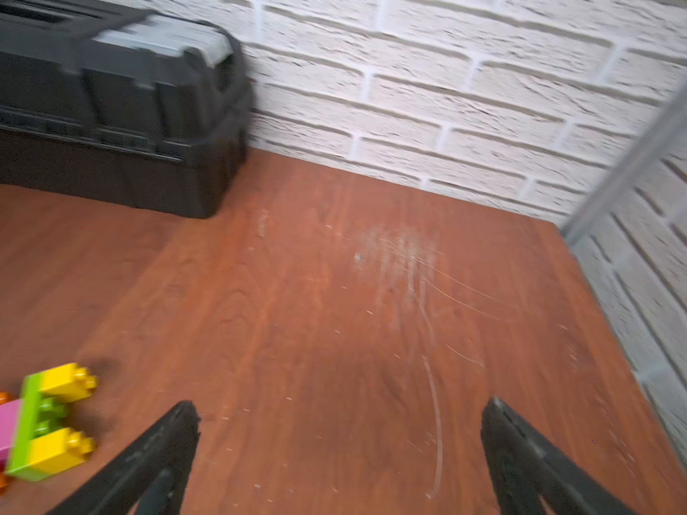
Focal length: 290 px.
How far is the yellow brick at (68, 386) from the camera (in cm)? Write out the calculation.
Actual size ≈ 3.1 cm
Opposite edges: (63, 365), (73, 402)
Size in the image = √((73 − 63)² + (402 − 365)²) = 38 px
Depth = focal length × actual size / size in the image = 290 × 3.1 / 38 = 23.7 cm
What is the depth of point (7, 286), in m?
0.296
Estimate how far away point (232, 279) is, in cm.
34.6
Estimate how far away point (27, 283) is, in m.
0.302
